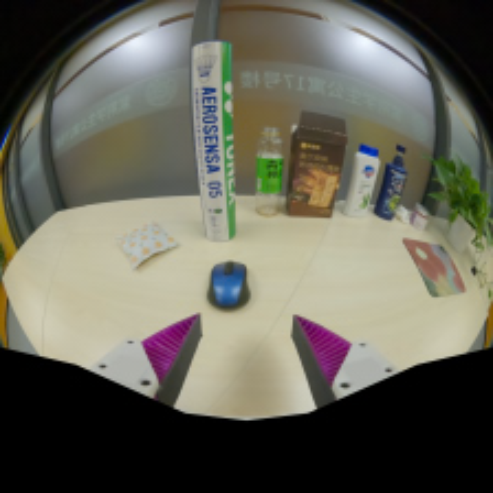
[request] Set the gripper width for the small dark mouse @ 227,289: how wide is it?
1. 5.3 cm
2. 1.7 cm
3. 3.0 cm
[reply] 1.
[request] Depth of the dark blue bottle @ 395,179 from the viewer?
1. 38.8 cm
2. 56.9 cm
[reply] 1.
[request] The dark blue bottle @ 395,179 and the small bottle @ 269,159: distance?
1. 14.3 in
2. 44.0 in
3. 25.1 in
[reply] 1.
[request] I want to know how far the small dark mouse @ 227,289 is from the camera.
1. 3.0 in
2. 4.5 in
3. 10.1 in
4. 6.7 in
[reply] 3.
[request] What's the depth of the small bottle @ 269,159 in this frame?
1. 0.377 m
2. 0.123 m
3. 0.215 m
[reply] 1.
